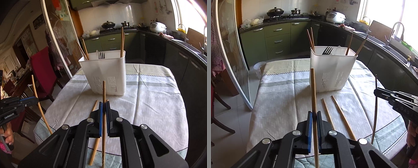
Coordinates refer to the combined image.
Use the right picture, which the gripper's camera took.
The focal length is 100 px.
[INFO] the light wooden chopstick near [314, 101] vs the white utensil holder near [331, 69] farther: The white utensil holder
[INFO] pixel [345, 58] camera depth: 27.2 cm
[INFO] camera range to the black fork near [327, 50]: 30.7 cm
[INFO] depth at the cloth-covered counter near [283, 97]: 33.2 cm
[INFO] measured depth of pixel [282, 106]: 30.4 cm
[INFO] direct distance the light wooden chopstick near [314, 101]–the white utensil holder near [331, 69]: 18.5 cm
[INFO] the black fork near [327, 50] → the cloth-covered counter near [283, 97] length: 22.4 cm
